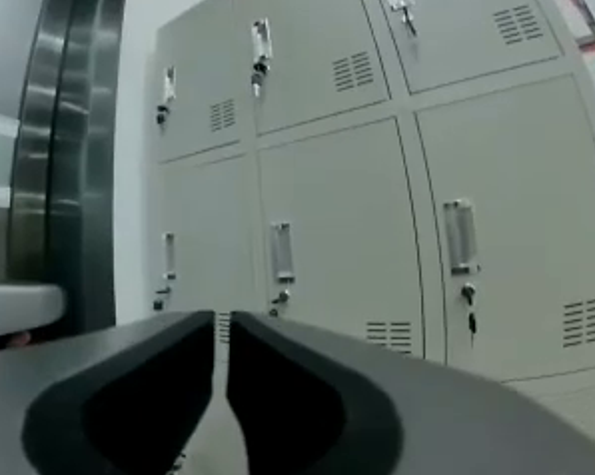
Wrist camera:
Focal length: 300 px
1. Find any lockers and give the pixel.
column 390, row 156
